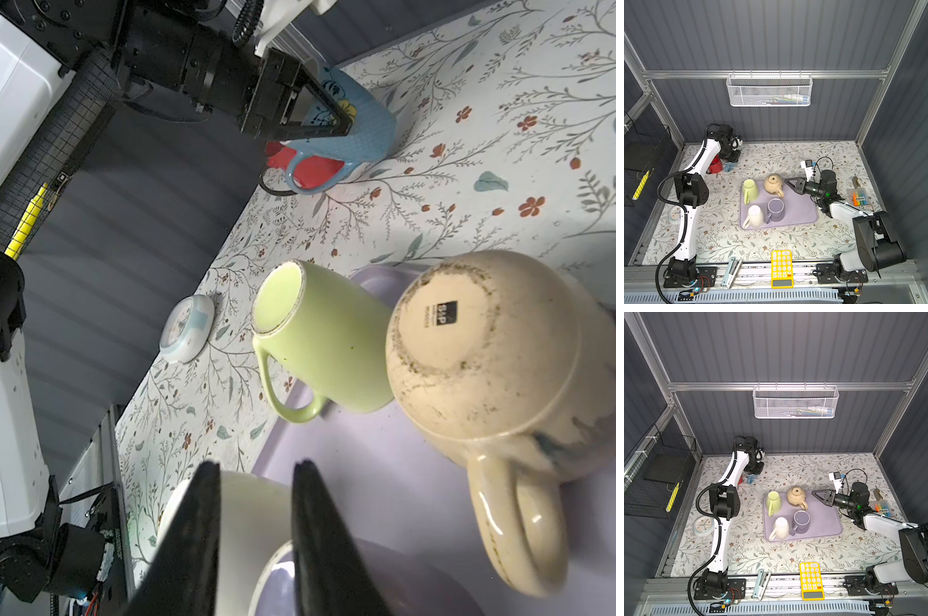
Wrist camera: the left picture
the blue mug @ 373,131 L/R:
right
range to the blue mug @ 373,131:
413 mm
